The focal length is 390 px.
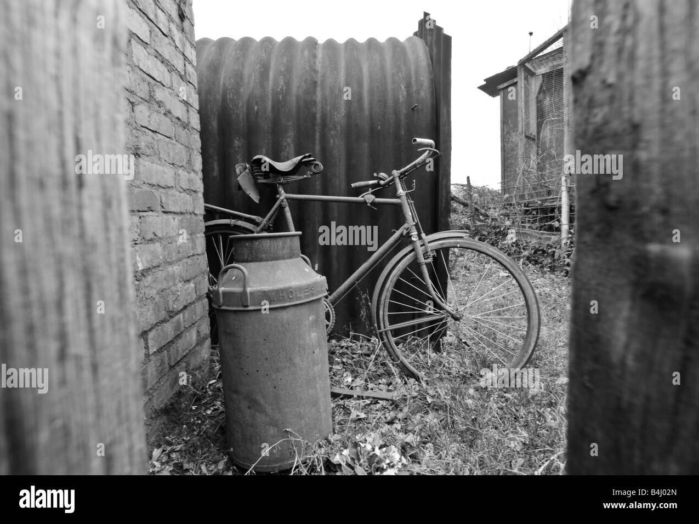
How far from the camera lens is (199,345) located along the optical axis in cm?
262

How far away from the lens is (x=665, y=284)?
0.42 metres

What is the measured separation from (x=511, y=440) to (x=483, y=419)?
0.17m

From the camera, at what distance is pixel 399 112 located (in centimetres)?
320

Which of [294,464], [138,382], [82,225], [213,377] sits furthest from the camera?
[213,377]

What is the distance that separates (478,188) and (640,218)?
24.9 ft

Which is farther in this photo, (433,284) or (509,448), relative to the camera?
(433,284)

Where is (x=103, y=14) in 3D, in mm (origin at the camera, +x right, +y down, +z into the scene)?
(-272, -274, 432)

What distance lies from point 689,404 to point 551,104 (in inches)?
370

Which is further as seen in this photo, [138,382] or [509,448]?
[509,448]

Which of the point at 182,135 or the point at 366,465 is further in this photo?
the point at 182,135

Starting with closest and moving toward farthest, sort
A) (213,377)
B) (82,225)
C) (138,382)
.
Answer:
(82,225) → (138,382) → (213,377)

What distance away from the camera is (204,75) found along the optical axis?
3237 millimetres

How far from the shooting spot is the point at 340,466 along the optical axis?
1.81 m

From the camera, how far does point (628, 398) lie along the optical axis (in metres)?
0.46

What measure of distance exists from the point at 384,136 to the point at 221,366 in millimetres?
2220

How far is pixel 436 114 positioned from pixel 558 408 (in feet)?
7.56

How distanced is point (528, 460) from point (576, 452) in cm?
152

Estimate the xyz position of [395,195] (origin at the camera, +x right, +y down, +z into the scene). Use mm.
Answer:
(374, -542, 3183)

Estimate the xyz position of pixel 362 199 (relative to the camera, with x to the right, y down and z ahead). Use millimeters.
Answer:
(93, -444, 2785)

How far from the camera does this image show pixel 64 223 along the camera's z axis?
0.38 m

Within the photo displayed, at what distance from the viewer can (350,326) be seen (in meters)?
3.26

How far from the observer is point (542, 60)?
8263 millimetres
